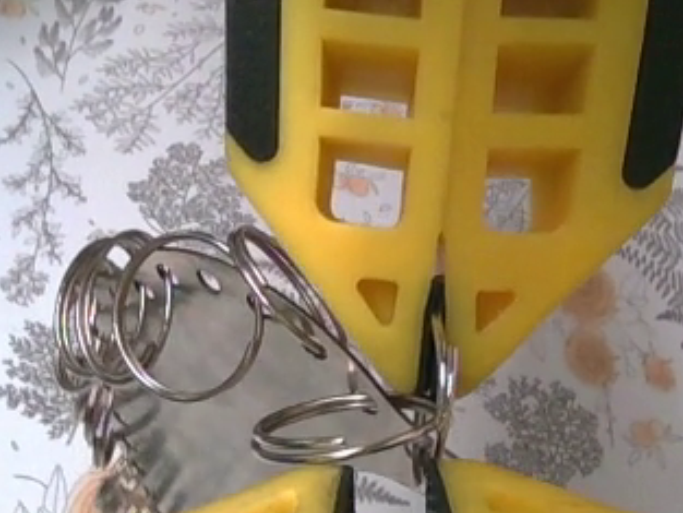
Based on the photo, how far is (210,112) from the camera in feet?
1.407

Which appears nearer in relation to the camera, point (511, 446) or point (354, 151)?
point (354, 151)

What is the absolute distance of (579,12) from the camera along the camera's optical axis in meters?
0.095

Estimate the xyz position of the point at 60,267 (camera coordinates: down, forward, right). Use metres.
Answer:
(0.004, 0.361, -0.117)

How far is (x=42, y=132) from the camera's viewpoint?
39.3cm

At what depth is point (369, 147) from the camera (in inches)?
3.79

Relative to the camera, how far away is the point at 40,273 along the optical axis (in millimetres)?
358

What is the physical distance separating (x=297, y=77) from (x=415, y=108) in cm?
1.3

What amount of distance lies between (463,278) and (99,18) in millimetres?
387

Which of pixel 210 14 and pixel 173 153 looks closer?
pixel 173 153

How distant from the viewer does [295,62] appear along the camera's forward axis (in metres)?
0.092

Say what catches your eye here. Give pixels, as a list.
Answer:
- linked rings (343, 424)
- grey key blade (190, 424)

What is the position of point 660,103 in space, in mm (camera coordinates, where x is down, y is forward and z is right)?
(-17, 92, 35)

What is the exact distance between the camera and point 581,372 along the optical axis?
417 millimetres

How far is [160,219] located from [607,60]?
31.7 centimetres

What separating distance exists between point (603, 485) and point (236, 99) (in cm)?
34.3

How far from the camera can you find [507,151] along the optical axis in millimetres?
96

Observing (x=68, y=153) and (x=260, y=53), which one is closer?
(x=260, y=53)
